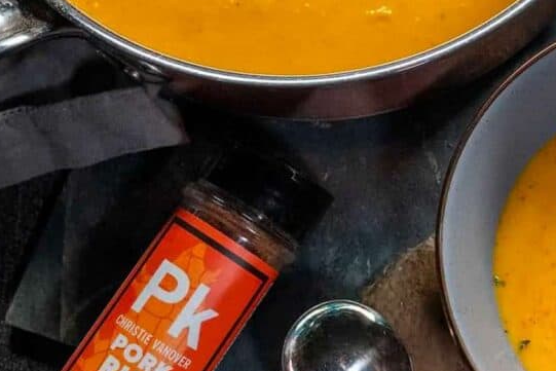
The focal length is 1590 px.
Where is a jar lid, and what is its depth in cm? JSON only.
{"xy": [270, 189], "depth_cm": 57.8}
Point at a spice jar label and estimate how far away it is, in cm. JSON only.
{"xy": [165, 323], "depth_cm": 56.7}
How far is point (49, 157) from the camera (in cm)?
58.7
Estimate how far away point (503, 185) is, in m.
0.564
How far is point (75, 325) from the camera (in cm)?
60.4
